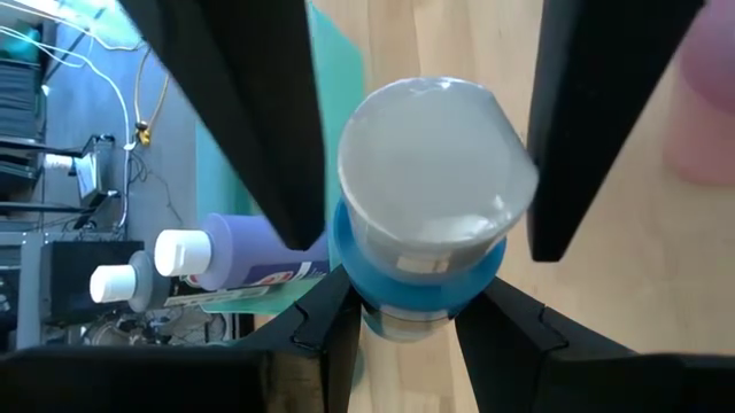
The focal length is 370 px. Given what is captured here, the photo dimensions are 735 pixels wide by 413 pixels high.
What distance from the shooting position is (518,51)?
0.264 metres

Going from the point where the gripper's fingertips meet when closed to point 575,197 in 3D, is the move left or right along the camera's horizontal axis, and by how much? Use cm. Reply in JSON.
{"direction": "right", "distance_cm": 1.7}

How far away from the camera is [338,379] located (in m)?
0.070

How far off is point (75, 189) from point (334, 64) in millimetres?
3462

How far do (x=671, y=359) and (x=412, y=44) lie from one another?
323 millimetres

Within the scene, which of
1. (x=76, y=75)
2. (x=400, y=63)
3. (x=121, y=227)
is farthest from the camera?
(x=76, y=75)

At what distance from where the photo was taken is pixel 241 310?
1.141ft

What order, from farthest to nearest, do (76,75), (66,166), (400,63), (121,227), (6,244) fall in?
1. (76,75)
2. (66,166)
3. (121,227)
4. (6,244)
5. (400,63)

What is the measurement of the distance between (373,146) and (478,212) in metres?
0.016

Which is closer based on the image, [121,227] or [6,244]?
[6,244]

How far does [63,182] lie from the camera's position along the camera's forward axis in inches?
119.26

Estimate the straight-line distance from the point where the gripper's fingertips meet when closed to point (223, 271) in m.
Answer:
0.157

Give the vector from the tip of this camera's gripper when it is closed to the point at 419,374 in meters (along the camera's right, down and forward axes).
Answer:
(0.029, 0.112, 0.185)

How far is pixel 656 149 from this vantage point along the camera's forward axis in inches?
8.39

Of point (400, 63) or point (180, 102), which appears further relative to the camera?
point (180, 102)

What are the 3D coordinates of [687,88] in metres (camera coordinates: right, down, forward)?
(0.178, -0.068, 0.207)

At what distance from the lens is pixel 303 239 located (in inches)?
2.68

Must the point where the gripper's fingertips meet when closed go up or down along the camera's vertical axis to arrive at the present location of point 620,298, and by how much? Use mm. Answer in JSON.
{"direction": "down", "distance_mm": 34}

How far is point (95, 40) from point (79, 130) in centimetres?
79.0

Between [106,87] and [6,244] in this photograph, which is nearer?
[6,244]

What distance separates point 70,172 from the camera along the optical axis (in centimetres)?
293.8

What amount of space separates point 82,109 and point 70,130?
0.288m

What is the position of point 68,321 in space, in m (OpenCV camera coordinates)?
(-1.757, 0.649, 2.133)

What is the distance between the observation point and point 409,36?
0.321m

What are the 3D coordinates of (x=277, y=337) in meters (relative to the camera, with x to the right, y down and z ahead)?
(-0.015, 0.021, 0.061)

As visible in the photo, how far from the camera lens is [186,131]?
2210mm

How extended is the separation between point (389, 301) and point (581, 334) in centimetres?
3.3
